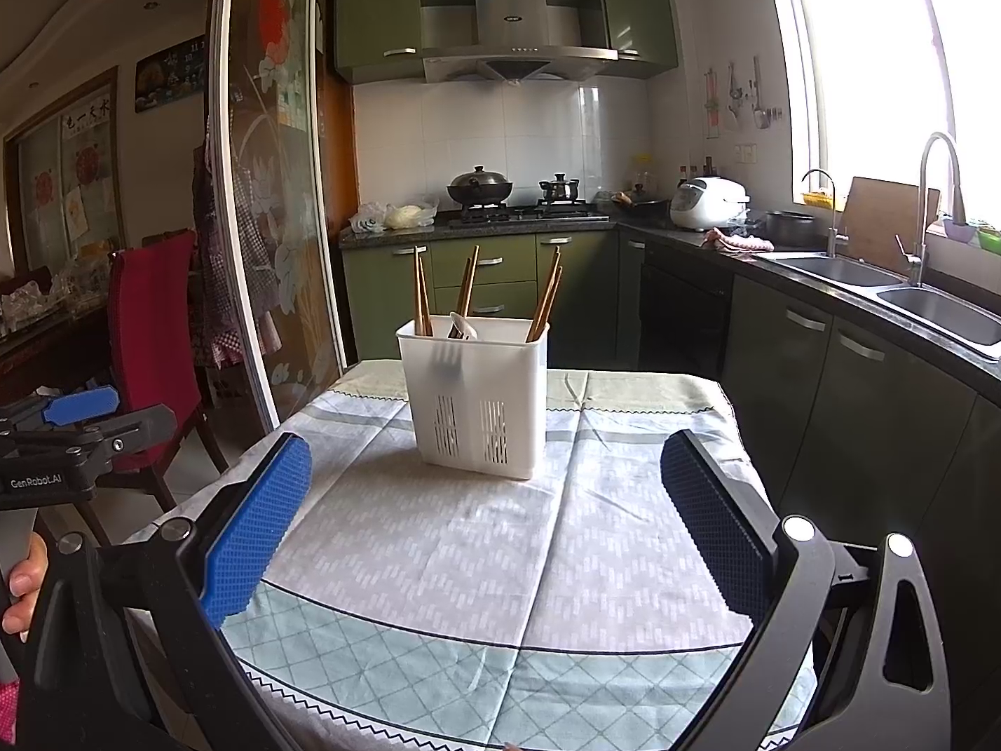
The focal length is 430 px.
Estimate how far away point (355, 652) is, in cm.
23.9
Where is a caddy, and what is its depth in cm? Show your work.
Position in the image: (478, 397)
Opposite edges: (400, 352), (546, 367)
Size in pixels = sqrt((546 - 400)^2 + (367 - 352)^2) = 147 px
True size ≈ 14.3 cm
Depth = focal length * true size / size in pixels = 430 * 14.3 / 147 = 41.8 cm
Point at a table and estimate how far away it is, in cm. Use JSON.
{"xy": [457, 559], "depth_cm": 33.4}
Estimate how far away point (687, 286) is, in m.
1.335
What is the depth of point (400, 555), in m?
0.339
